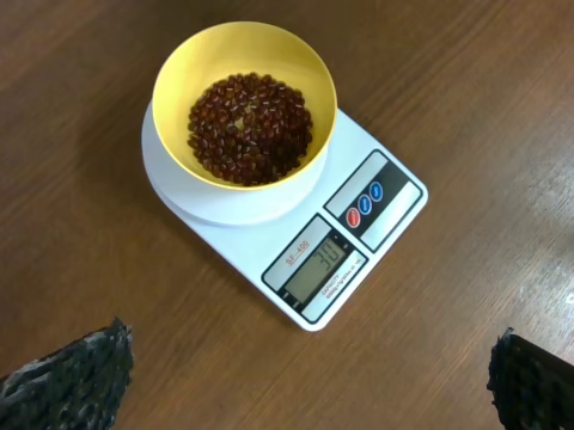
Need the left-right offset of the pale-yellow bowl at (236, 48) wrt the fingertips. [inches] Roughly is fine. -> left 2
how far forward along the gripper's pointing direction is the display at (325, 258) relative to the finger tips
[inches] Roughly is fine. -> 7
In the hand cam, gripper up or down to aim squarely at the pale-yellow bowl at (236, 48)? -> up
Check the distance from my fingertips to the white scale at (305, 233). [inches] Roughly is fine. -> 8
